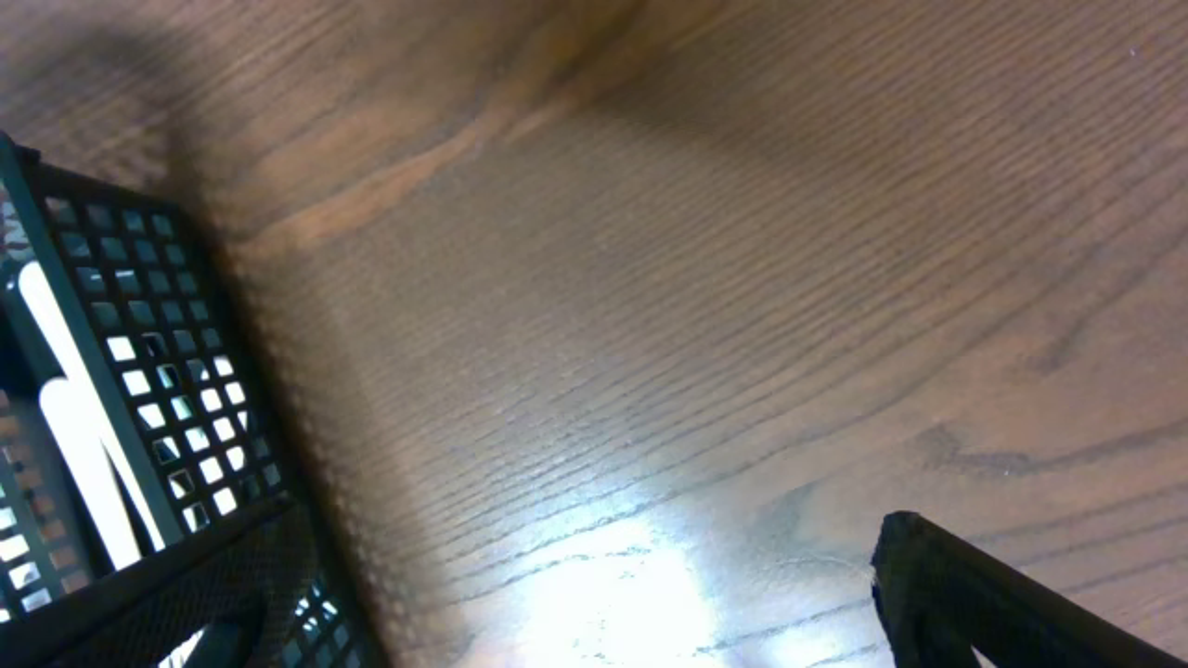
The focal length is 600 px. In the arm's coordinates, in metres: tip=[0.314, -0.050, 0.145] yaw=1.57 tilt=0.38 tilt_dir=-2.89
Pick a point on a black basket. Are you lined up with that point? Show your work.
Black basket: at (114, 244)
Spot straight below the gripper: (626, 393)
Gap right in the picture ≈ -0.181 m
Gap up in the picture ≈ 0.057 m
Picture right, in the arm's axes = (cos(yaw), sin(yaw)) = (cos(1.57), sin(1.57)) = (0.001, 1.000)
Picture up, in the arm's axes = (-sin(yaw), cos(yaw)) = (-1.000, 0.001)
Move = gap right · picture right + gap up · picture up = -0.181 · (0.001, 1.000) + 0.057 · (-1.000, 0.001) = (-0.057, -0.181) m
Target = tip + move = (0.314, -0.050) + (-0.057, -0.181) = (0.257, -0.231) m
Distance to move = √((-0.057)² + (-0.181)²) = 0.190 m
Lined up (within 0.02 m)? 0.190 ≥ 0.02, so no
